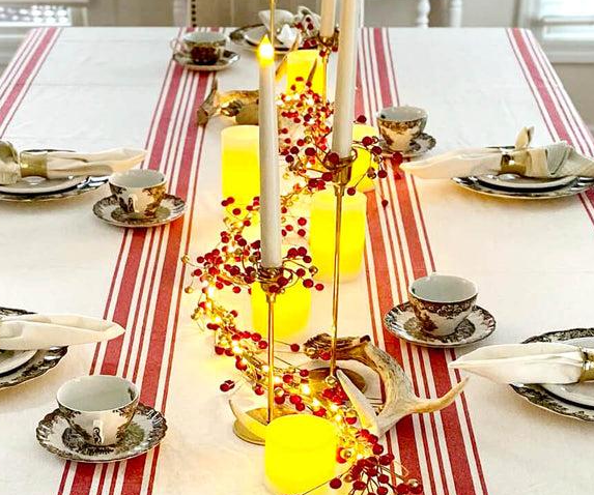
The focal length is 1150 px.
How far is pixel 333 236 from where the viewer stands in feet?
4.69

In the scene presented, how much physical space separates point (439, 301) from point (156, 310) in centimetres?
34

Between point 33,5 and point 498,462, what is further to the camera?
point 33,5

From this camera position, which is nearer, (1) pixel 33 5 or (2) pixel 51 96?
(2) pixel 51 96

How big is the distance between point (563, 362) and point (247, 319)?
1.22ft

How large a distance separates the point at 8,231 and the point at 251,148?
35 cm

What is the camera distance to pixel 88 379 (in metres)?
1.12

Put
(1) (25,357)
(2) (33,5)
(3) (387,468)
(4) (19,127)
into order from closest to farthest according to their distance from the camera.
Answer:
1. (3) (387,468)
2. (1) (25,357)
3. (4) (19,127)
4. (2) (33,5)

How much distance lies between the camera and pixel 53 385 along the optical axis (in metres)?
1.21

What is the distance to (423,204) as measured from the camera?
165 cm

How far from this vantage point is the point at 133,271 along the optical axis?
1.45 meters

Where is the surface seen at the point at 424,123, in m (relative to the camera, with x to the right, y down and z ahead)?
(0.20, -0.19, 1.83)

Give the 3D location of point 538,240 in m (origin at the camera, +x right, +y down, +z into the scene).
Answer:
(0.32, -0.01, 1.55)

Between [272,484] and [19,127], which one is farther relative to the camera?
[19,127]

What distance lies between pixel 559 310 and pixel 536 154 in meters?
0.38

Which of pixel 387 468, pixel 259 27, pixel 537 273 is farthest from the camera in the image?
pixel 259 27

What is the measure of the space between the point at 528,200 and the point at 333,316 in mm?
574

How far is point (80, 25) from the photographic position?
3.78 meters

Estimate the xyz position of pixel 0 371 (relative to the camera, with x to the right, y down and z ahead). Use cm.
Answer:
(-31, 13, 119)

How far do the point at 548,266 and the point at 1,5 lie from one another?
106 inches

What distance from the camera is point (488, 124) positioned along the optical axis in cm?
196

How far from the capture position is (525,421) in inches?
45.6

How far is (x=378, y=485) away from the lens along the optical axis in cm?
101
